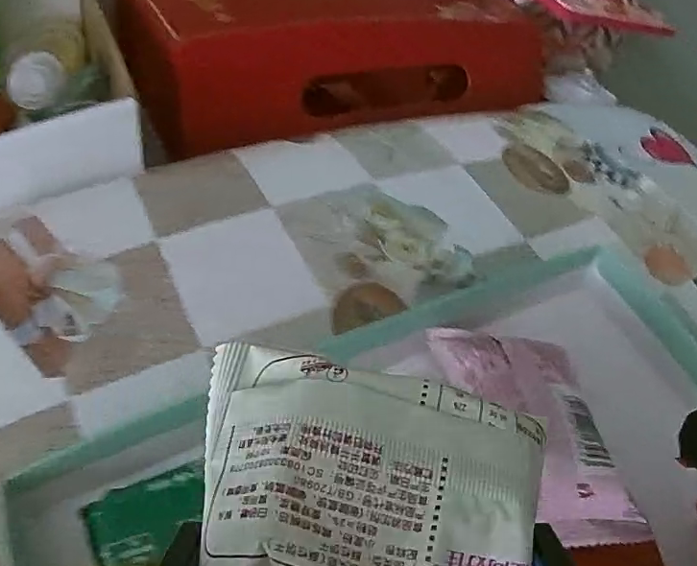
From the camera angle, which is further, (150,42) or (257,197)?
(150,42)

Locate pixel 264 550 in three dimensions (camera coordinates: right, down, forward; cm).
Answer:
(-1.5, 4.5, 9.2)

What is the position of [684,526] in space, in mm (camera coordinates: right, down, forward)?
(147, 100, 209)

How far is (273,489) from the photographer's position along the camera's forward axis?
0.10m

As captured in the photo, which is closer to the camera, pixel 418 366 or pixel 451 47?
pixel 418 366

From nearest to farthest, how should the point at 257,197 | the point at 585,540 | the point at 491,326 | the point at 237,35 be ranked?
the point at 585,540
the point at 491,326
the point at 257,197
the point at 237,35

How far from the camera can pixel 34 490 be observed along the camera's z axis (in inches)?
6.92

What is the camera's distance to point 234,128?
0.40 metres

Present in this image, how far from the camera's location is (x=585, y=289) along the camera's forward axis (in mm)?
294

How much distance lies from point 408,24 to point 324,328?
0.941 ft

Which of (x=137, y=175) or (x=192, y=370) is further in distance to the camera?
(x=137, y=175)

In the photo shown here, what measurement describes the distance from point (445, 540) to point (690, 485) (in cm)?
19.3

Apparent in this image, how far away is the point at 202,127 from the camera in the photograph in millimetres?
387

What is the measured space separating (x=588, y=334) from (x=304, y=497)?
22.0 cm

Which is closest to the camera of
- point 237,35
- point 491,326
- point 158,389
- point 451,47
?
point 158,389

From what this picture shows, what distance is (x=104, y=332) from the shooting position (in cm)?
24.3

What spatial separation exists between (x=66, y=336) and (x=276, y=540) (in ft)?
0.61

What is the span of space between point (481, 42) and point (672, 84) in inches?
32.79

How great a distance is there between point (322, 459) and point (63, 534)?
0.14 metres

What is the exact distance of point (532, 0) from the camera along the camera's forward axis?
51.8 centimetres

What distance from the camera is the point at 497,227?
12.75 inches

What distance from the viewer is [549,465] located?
176 mm

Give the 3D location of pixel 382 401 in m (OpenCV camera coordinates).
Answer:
(0.007, 0.023, 0.114)
